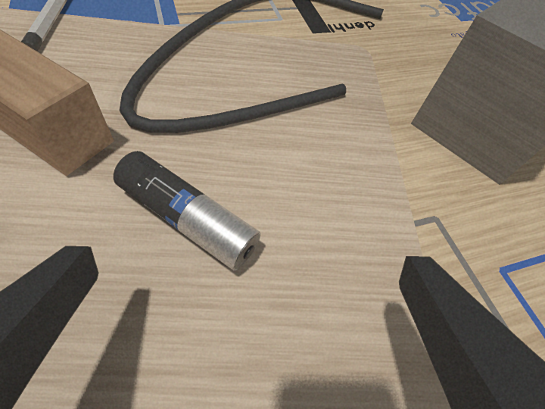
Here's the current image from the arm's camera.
the block at pixel x=493, y=91 depth along approach from the jaw tips ... 8.6 cm.
finger alignment to the block at pixel x=493, y=91 ... Right: 10.8 cm; up: 3.3 cm.
planar fingertip move to the block at pixel x=48, y=107 ... Left: 7.9 cm; up: 3.3 cm.
side offset from the fingertips to the pencil ... Left: 13.4 cm.
the battery forward offset from the fingertips along the gripper's pointing direction ... 3.5 cm.
lateral and vertical end effector move to the surface at x=87, y=162 ... Left: 8.2 cm; up: 0.3 cm.
distance, fingertips to the surface at x=410, y=339 ... 7.6 cm.
